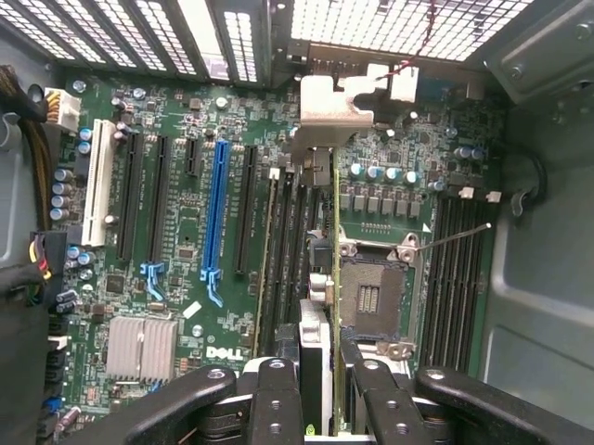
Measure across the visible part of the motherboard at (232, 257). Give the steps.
Actual size ≈ 26.1 cm
Edges: (68, 252), (434, 265)
Apparent size = √((434 - 68)² + (265 - 252)²) = 366 px
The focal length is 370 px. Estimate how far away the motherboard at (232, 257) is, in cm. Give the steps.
Distance = focal length · actual size / apparent size = 370 · 26.1 / 366 = 26.4 cm
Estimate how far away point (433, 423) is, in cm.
9.4
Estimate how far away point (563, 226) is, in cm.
21.7
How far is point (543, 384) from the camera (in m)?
0.215
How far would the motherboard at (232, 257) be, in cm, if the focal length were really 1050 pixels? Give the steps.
Distance = focal length · actual size / apparent size = 1050 · 26.1 / 366 = 74.9 cm
